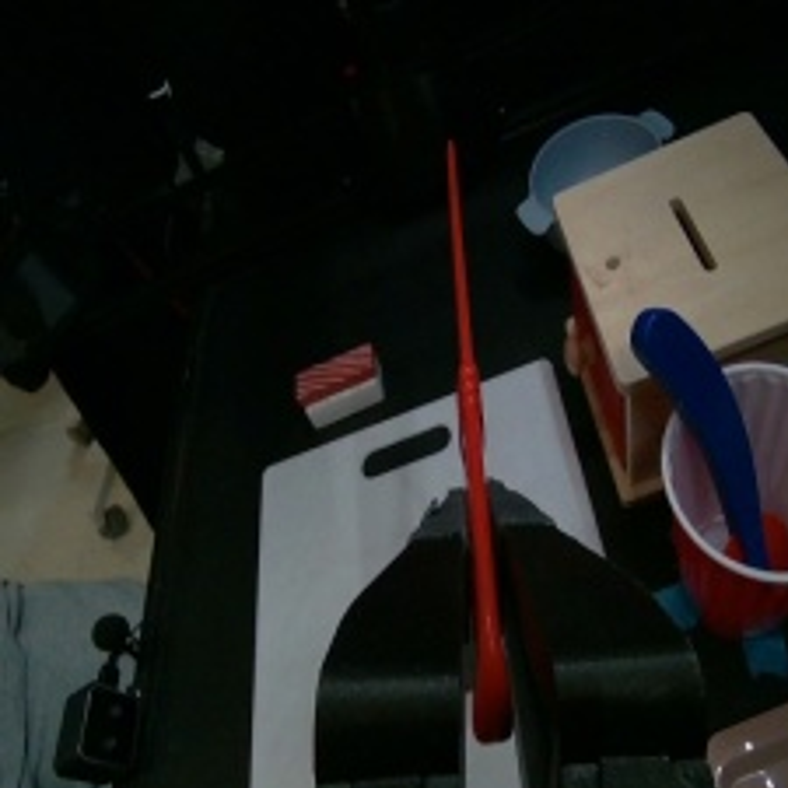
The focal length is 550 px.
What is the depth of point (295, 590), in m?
0.434
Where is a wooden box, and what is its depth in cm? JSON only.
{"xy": [719, 246], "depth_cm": 34.4}
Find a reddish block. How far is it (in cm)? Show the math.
Position in the image: (337, 379)
Opposite edges: (298, 403), (379, 371)
Apparent size = √((379 - 298)² + (403 - 371)²) = 87 px
True size ≈ 7.6 cm
Distance = focal length · true size / apparent size = 550 · 7.6 / 87 = 48.0 cm
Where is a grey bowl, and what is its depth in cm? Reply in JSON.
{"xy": [593, 159], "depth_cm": 53.7}
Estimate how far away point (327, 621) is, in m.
0.414
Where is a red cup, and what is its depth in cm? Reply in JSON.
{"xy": [761, 492], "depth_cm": 33.5}
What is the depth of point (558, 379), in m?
0.463
